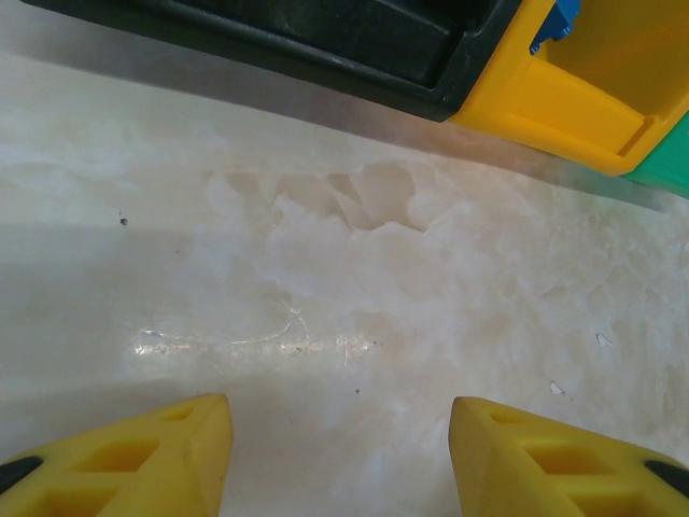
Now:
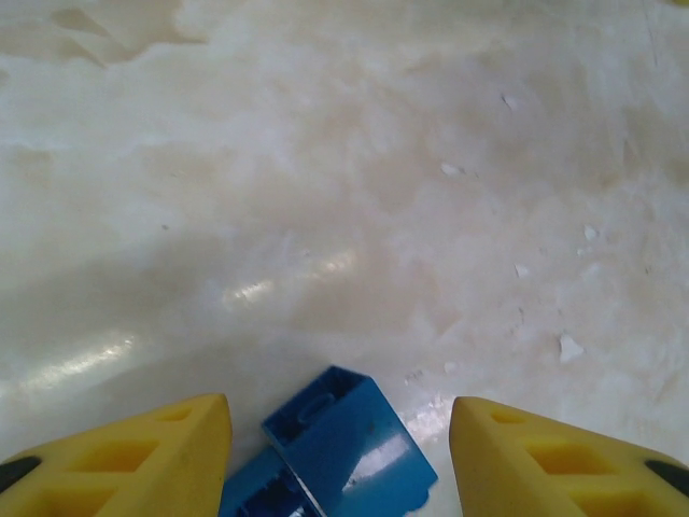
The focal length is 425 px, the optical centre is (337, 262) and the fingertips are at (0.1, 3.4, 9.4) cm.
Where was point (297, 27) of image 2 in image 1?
[483, 237]
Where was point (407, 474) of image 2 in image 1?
out of view
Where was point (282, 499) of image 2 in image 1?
out of view
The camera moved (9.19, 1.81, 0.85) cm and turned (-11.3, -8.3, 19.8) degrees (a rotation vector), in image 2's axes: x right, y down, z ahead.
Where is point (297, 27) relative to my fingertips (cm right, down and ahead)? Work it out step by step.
In image 1: (483, 237)
Lens distortion: small
Corrected for the turn = (483, 237) rotated by (11.3, 8.3, -19.8) degrees = (529, 82)
Disparity in x = 529 − 297 = 232 px
Pixels from centre = 529 − 337 = 192 px
Depth = (focal length × move right − pixels from centre × move ahead) ÷ disparity = (425 × 9.19 − 192 × 0.85) ÷ 232 = (3905.75 − 163.2) ÷ 232 = 3742.55 ÷ 232 = 16.1 cm
Right of the camera = (x − centre x) × depth ÷ focal length = (297 − 337) × 16.1 ÷ 425 = -1.5 cm
Down from the camera = (y − centre y) × depth ÷ focal length = (27 − 262) × 16.1 ÷ 425 = -8.9 cm
Offset = (right, down, depth) − fingertips = (-1.5, -8.9, 16.1) − (0.1, 3.4, 9.4) = (-1.6, -12.3, 6.7) cm
If I closed now, would that point be between the fingertips? no
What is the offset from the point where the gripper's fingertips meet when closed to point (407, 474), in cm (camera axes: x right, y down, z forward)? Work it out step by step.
In image 1: out of view, so can't triangulate
Depth ≈ 12.2 cm
Right of the camera = (x − centre x) × depth ÷ focal length = (407 − 337) × 12.2 ÷ 425 = 2.0 cm
Down from the camera = (y − centre y) × depth ÷ focal length = (474 − 262) × 12.2 ÷ 425 = 6.1 cm
Offset = (right, down, depth) − fingertips = (2.0, 6.1, 12.2) − (0.1, 3.4, 9.4) = (1.9, 2.7, 2.8) cm
If I closed now, would that point be between the fingertips? no
